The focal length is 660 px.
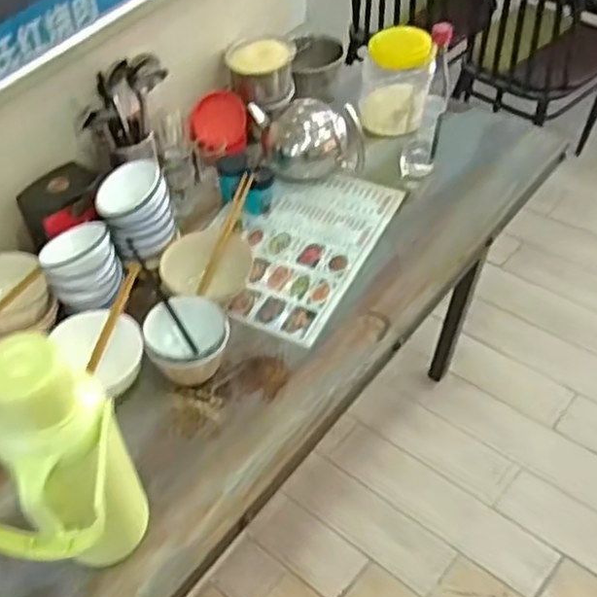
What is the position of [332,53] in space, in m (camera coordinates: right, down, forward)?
(0.058, -0.510, 1.524)

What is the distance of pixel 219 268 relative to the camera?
1.137 m

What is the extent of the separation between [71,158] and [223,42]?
0.406 meters

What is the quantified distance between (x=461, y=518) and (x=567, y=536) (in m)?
0.252

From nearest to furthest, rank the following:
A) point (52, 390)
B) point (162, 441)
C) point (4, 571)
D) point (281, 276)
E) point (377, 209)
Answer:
1. point (52, 390)
2. point (4, 571)
3. point (162, 441)
4. point (281, 276)
5. point (377, 209)

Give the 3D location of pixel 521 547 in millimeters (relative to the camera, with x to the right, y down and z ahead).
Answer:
(552, 634, 1702)

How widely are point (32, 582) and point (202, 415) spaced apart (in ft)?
1.134

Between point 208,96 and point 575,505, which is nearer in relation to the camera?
point 208,96

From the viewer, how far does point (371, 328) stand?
1131 mm

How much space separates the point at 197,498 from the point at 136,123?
2.220 ft

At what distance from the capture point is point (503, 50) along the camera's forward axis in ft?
7.413

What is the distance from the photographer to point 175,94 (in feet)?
4.198

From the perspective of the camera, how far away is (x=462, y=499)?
179.3cm

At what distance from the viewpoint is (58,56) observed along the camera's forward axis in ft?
3.372

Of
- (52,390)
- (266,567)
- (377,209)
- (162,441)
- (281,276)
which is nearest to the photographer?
(52,390)

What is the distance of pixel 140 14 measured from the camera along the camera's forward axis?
114.0cm

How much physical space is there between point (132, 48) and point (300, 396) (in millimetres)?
648

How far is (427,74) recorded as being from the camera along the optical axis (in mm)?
1339

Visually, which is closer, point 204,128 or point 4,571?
point 4,571

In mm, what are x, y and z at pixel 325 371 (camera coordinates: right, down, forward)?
(38, 121, 1067)

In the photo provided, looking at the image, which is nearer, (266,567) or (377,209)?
(377,209)

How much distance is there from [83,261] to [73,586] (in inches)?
19.03

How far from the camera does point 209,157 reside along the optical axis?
1.333 m
